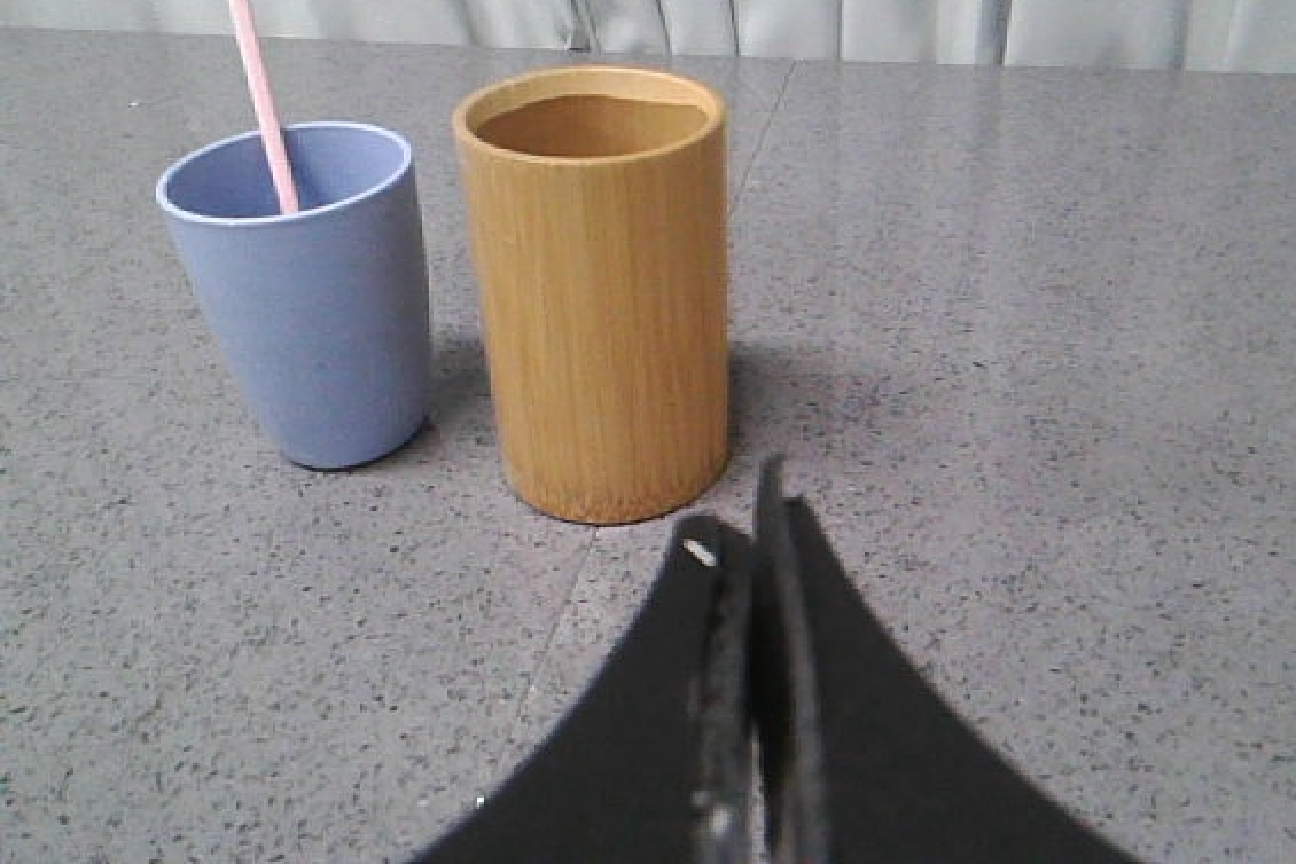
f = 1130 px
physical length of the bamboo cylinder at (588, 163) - 0.15 m
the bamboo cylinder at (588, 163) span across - 0.08 m
